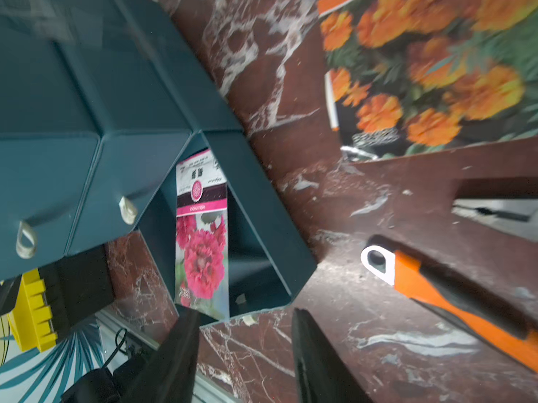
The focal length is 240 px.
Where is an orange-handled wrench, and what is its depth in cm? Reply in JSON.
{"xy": [445, 295], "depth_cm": 17.2}
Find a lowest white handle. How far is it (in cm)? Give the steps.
Position in the image: (24, 250)
Edges: (24, 259), (29, 226)
Span in pixels = √((29 - 24)² + (259 - 226)²) = 33 px
True span ≈ 2.4 cm
Depth = focal length · true span / span in pixels = 240 · 2.4 / 33 = 17.5 cm
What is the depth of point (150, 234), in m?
0.333
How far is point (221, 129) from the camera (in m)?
0.238
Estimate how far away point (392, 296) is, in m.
0.207
